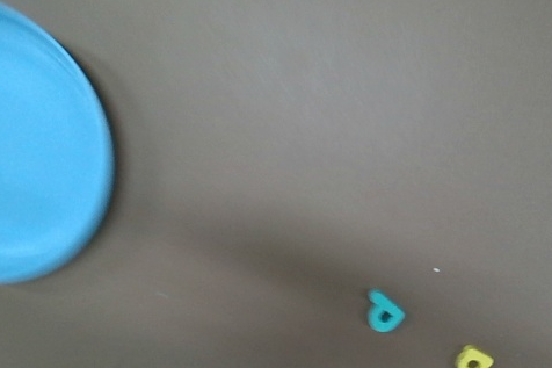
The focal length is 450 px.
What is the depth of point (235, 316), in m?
0.367
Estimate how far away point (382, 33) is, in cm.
32.2
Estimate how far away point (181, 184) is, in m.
0.346
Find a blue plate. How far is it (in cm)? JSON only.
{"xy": [24, 163], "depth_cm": 33.9}
